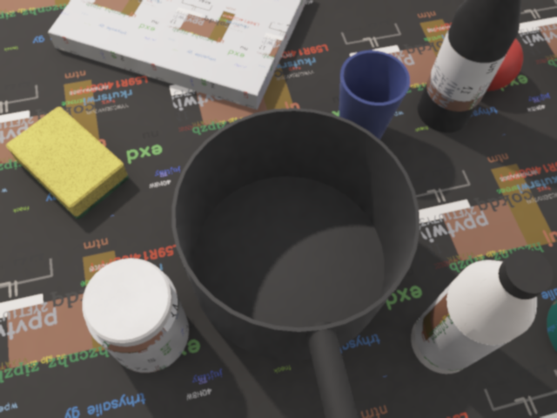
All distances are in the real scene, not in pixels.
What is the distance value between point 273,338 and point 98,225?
0.23 metres

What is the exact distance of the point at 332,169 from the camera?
565 mm

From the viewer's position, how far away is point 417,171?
609mm

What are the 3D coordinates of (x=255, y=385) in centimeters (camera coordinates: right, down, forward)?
(-2.1, 15.7, 50.3)

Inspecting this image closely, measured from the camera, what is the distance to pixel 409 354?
1.706 ft

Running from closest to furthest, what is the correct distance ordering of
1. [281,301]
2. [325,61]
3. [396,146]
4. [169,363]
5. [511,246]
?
[169,363], [281,301], [511,246], [396,146], [325,61]

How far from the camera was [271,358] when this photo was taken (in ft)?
1.68

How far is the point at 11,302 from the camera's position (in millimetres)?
530

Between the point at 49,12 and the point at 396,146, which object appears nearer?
the point at 396,146

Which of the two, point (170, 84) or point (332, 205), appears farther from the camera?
point (170, 84)

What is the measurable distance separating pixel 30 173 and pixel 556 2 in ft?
2.22

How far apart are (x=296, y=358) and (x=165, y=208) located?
20.2 centimetres

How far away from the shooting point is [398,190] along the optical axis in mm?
492

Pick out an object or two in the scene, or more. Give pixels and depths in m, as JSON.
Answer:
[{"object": "sponge", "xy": [68, 162], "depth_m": 0.565}, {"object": "jar", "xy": [136, 315], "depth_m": 0.419}]

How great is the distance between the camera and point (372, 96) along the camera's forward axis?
604 mm

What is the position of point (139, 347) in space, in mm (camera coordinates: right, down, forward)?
(-105, 104, 427)

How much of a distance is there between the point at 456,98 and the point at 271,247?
0.24 metres

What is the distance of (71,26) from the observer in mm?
649
